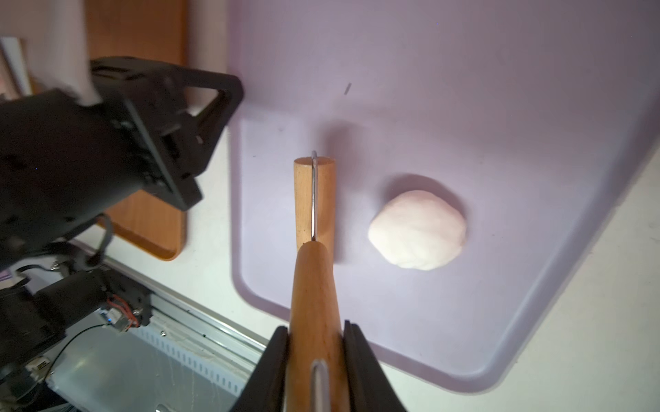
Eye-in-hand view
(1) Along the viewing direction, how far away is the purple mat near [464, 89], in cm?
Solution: About 15.2 cm.
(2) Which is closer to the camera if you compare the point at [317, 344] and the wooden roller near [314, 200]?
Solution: The point at [317, 344].
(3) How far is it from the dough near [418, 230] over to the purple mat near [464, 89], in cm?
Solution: About 9.4 cm.
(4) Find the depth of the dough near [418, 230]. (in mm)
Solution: About 172 mm.
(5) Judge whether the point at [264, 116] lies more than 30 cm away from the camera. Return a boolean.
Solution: False
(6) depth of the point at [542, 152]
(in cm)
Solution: About 15.0 cm.
